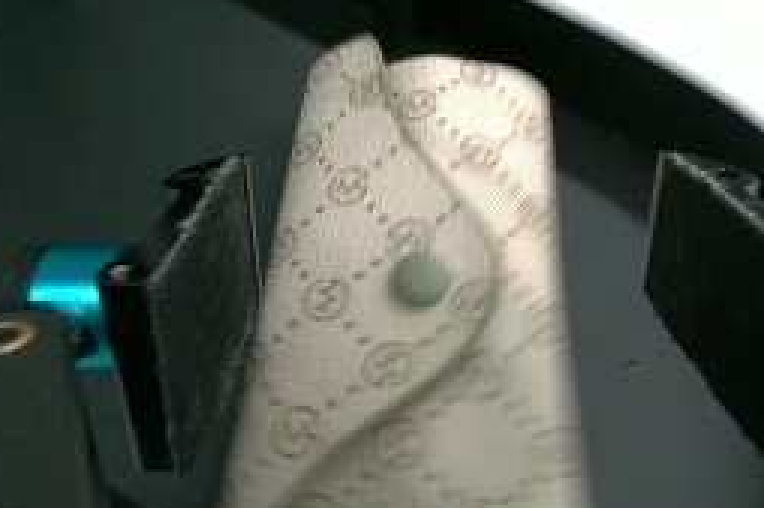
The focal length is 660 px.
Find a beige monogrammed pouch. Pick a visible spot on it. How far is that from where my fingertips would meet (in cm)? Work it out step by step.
Where the fingertips would meet: pixel (450, 275), depth: about 11.2 cm
Beige monogrammed pouch: pixel (407, 467), depth: about 10.5 cm
Forward = object depth - fingertip depth = 10.5 - 11.2 = -0.7 cm
Right of the fingertips: about -0.7 cm
Down from the fingertips: about 3.1 cm
Straight-line distance = sqrt(forward^2 + right^2 + down^2) = sqrt((-0.7)^2 + (-0.7)^2 + 3.1^2) = 3.3 cm
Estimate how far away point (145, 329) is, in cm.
7.2
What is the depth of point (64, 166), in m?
0.158
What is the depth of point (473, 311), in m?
0.113
